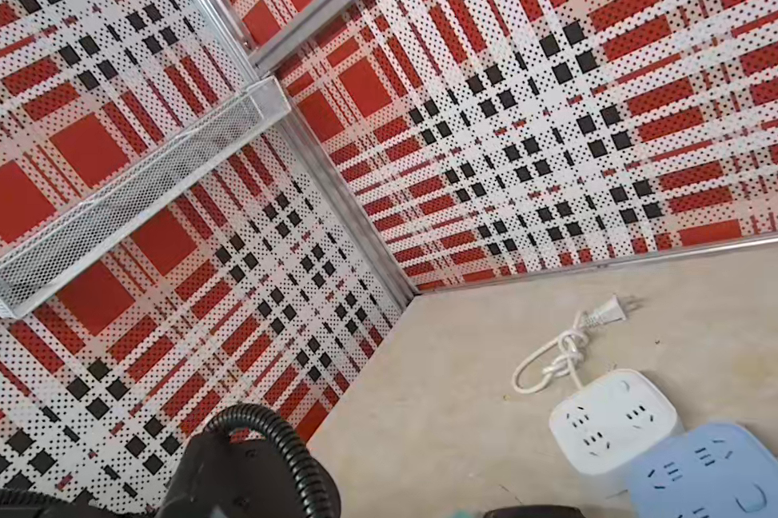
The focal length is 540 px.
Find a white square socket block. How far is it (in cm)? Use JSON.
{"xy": [615, 418], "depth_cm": 47.4}
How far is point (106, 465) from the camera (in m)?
0.684
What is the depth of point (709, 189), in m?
0.637
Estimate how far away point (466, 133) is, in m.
0.759
